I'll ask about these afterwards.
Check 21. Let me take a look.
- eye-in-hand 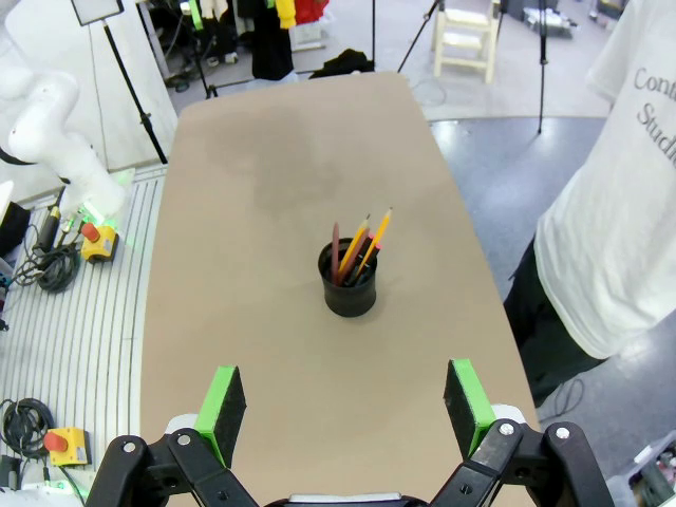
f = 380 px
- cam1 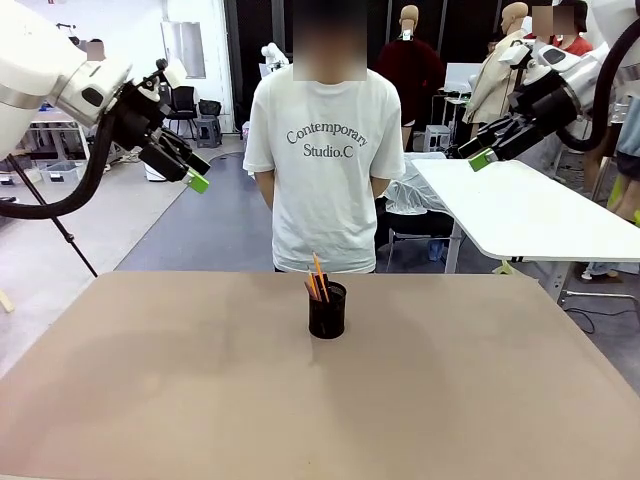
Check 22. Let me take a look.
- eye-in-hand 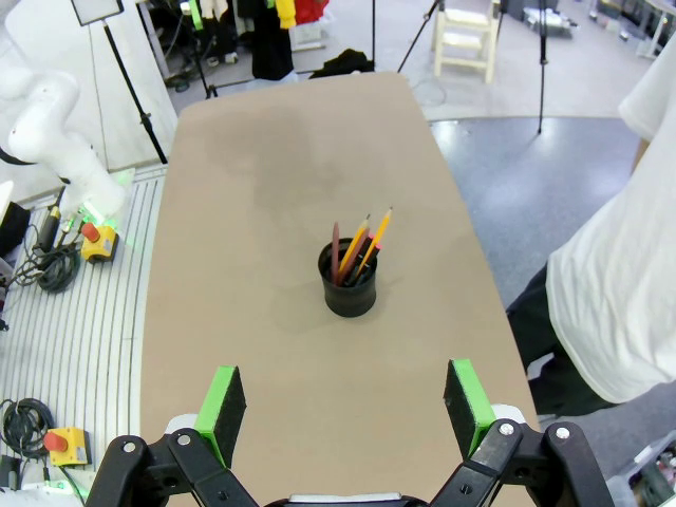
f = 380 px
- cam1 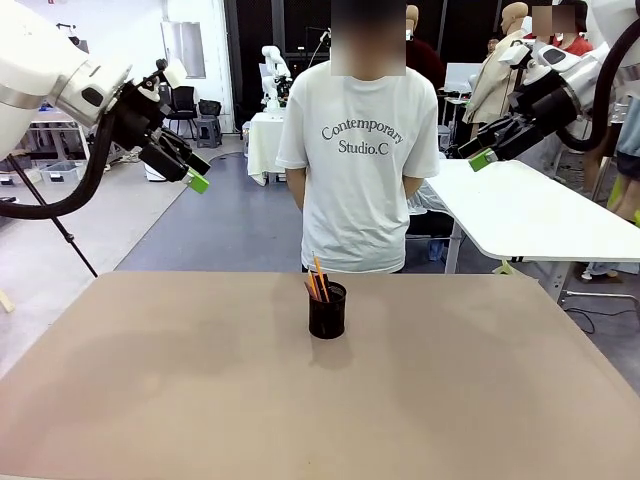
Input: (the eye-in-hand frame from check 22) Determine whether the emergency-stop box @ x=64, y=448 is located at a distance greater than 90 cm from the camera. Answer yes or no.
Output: no
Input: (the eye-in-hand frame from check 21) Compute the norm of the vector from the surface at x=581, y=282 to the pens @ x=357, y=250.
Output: 42.2 cm
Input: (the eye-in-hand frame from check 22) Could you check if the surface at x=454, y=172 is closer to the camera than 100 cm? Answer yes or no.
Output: no
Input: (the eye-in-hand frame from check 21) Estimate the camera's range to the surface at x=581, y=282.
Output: 59.8 cm
